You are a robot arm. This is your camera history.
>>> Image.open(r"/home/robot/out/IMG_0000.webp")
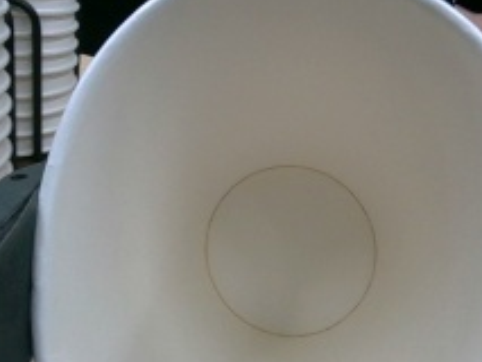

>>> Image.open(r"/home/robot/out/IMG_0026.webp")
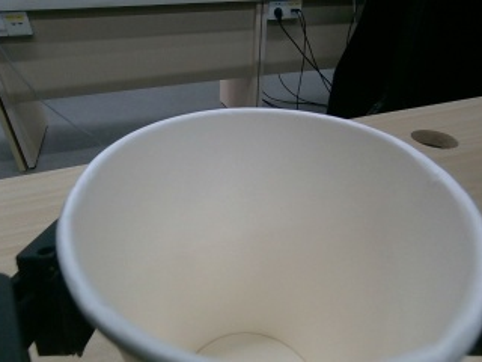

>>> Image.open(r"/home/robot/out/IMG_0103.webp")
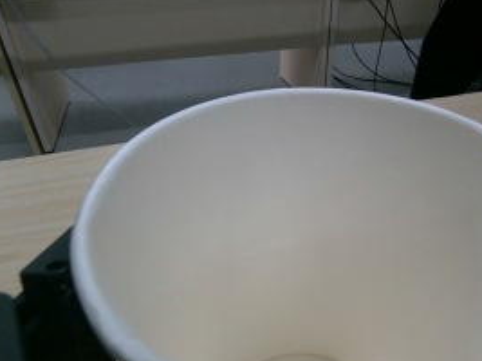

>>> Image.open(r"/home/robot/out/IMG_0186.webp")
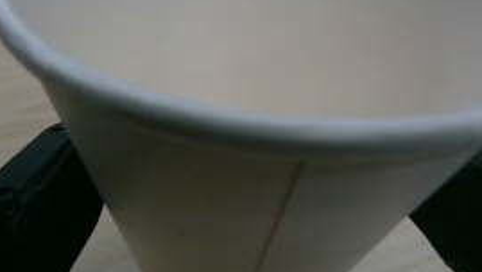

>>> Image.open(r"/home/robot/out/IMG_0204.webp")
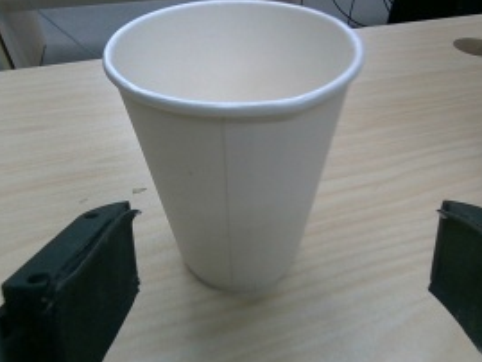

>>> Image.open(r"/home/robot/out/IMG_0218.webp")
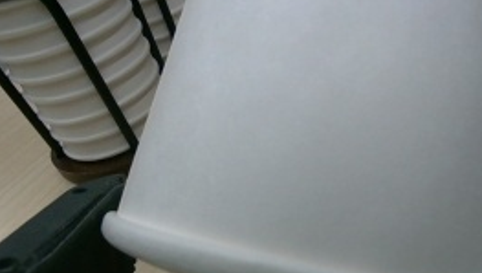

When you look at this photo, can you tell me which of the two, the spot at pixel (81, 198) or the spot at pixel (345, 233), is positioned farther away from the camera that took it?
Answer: The spot at pixel (81, 198)
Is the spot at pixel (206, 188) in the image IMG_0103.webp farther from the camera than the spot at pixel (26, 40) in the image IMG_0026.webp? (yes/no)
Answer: No
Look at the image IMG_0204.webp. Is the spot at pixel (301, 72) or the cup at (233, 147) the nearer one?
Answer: The cup at (233, 147)
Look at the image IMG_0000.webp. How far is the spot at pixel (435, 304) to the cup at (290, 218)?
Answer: 0.050 metres
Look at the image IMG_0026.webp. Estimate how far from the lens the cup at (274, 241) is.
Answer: 0.134 metres
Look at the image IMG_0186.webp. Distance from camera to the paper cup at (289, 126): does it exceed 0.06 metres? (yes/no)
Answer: No
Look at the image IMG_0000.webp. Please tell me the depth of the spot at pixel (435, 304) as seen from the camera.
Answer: 0.094 metres
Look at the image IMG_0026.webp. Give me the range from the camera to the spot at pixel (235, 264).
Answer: 0.141 metres
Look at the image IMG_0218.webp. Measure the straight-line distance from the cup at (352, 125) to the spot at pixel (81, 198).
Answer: 0.056 metres
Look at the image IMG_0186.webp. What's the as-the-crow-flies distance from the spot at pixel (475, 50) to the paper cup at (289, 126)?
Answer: 0.058 metres
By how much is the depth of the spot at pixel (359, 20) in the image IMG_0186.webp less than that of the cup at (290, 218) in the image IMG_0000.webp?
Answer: 0.038 metres
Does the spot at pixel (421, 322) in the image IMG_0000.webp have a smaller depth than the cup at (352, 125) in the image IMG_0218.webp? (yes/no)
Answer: No
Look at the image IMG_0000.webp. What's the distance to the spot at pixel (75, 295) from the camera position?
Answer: 0.085 metres
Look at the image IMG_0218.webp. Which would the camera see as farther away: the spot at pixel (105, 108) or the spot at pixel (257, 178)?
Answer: The spot at pixel (105, 108)
